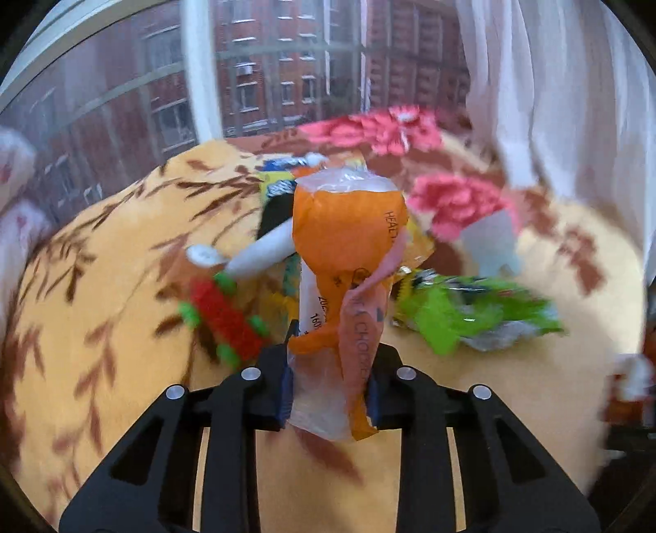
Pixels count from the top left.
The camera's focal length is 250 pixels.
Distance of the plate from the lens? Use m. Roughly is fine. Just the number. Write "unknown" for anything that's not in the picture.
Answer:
unknown
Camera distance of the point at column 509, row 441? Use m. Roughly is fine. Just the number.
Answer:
0.04
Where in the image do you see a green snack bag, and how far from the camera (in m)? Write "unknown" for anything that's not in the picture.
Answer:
column 471, row 315, 0.14 m
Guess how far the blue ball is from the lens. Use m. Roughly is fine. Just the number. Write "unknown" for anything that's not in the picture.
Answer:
unknown
